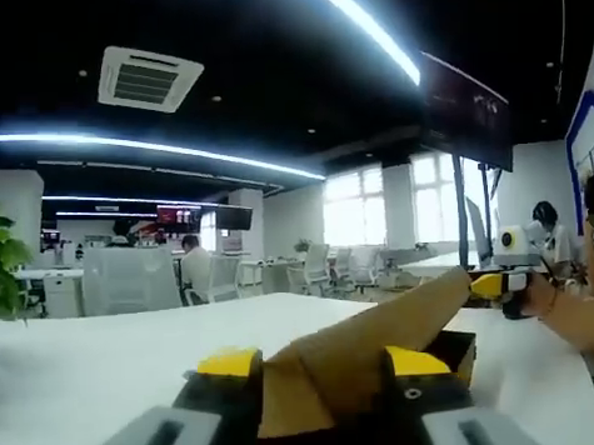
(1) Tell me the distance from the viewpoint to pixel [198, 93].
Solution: approximately 8 feet
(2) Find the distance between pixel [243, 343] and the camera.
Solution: approximately 2 feet
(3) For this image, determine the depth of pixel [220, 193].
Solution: approximately 20 feet
